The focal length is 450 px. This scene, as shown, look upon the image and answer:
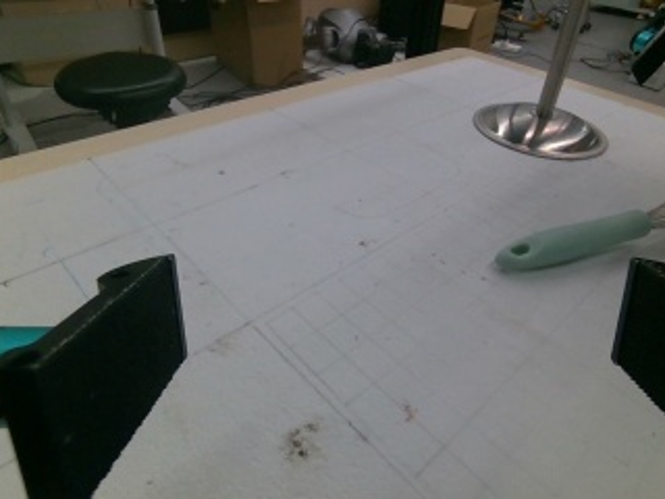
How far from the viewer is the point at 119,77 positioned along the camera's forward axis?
3.754 feet

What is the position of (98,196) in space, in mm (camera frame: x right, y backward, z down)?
(-187, -369, -42)

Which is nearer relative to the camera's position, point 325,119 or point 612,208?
point 612,208

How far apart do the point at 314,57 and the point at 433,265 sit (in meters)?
2.618

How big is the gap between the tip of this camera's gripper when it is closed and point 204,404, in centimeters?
15.4

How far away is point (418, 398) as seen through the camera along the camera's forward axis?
0.234 meters

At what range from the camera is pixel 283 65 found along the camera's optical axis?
2364mm

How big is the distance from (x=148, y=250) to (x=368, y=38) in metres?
2.518

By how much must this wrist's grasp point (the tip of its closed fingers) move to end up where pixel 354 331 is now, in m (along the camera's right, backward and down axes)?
(-0.002, -0.155, 0.041)

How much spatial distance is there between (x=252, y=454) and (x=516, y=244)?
221 millimetres

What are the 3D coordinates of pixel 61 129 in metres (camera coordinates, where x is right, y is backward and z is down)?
(-1.086, -1.852, -0.479)

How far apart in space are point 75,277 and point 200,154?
0.181m

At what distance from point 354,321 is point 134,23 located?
6.557ft

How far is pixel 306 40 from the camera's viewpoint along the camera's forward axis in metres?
2.700

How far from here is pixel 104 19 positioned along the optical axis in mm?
1779

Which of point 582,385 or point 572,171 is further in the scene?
point 572,171

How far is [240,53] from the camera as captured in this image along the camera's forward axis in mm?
2329

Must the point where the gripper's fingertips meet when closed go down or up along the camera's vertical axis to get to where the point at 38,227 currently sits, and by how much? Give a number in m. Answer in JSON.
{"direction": "up", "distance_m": 0.023}

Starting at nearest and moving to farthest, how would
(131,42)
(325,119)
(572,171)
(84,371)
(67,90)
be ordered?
(84,371), (572,171), (325,119), (67,90), (131,42)

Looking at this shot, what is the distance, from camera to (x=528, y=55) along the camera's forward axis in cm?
289.3

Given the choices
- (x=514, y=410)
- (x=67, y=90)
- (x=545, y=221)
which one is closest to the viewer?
(x=514, y=410)

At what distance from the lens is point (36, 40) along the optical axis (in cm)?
168.3

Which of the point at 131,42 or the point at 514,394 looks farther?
the point at 131,42

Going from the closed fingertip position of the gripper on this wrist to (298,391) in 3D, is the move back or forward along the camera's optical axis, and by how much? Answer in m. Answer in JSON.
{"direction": "forward", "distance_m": 0.122}

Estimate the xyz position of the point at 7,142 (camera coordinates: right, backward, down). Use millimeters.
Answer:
(-1186, -1695, -391)

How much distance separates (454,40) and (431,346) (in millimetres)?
2593

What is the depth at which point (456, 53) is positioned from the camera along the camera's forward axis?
78.5 centimetres
